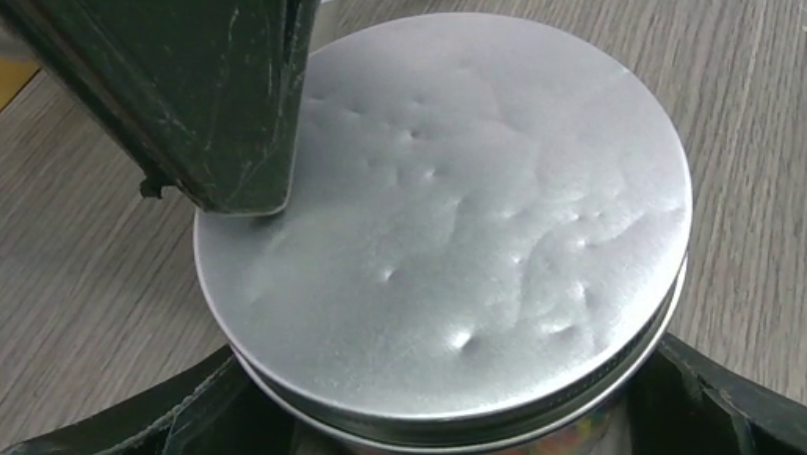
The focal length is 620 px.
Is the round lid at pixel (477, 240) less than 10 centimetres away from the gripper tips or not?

yes

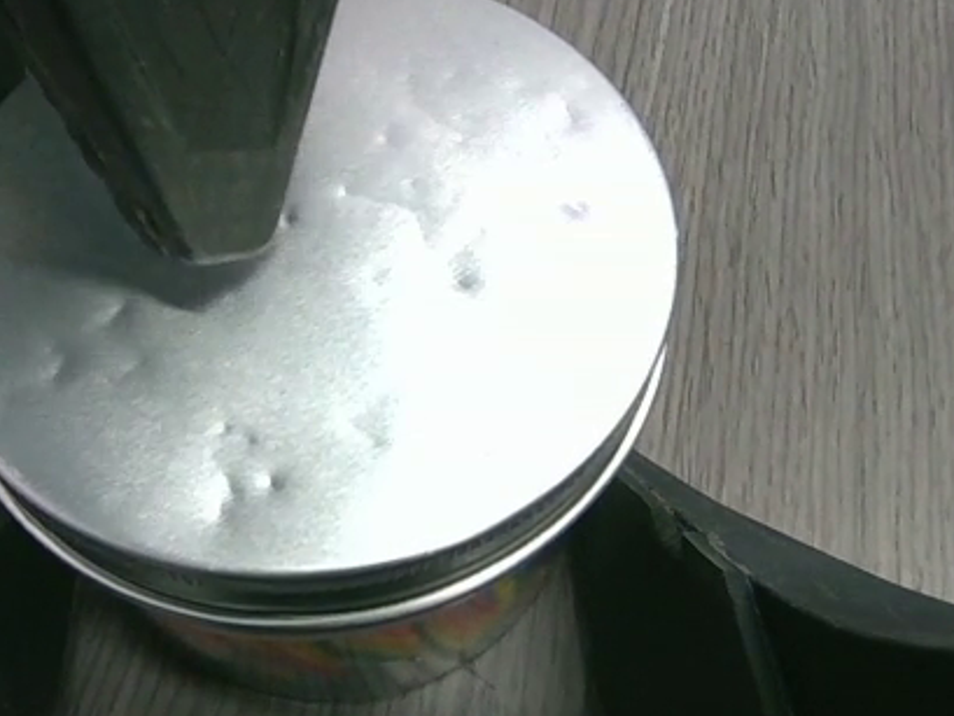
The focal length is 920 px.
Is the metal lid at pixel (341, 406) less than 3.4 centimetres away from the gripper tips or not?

no

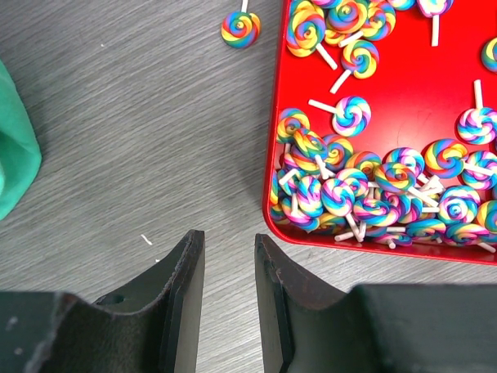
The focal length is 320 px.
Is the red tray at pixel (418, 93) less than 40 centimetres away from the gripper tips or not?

yes

